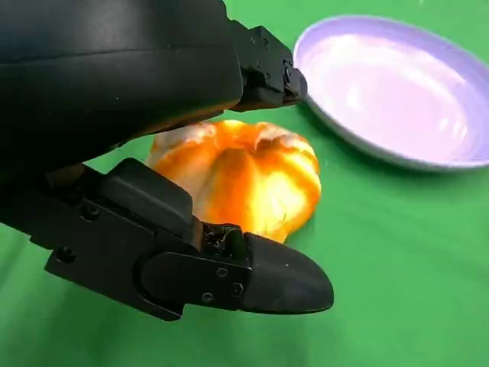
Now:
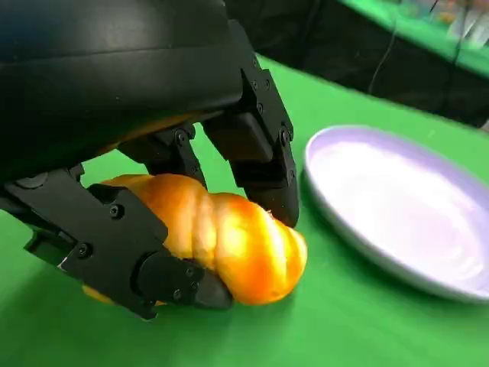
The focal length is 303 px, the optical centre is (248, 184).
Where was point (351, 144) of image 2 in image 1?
[338, 38]
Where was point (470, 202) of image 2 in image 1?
[456, 77]
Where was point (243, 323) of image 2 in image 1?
hidden
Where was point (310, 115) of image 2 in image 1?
[291, 11]
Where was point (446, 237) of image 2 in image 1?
[433, 117]
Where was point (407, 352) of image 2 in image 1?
[402, 221]
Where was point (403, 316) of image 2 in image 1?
[398, 195]
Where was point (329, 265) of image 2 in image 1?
[333, 165]
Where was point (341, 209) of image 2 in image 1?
[337, 111]
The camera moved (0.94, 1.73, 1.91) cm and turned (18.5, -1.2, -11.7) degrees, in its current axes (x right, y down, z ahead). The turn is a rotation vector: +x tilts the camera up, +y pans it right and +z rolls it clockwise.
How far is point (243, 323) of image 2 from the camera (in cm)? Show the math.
Match in image 1: hidden, so can't triangulate
Estimated depth: about 14.9 cm
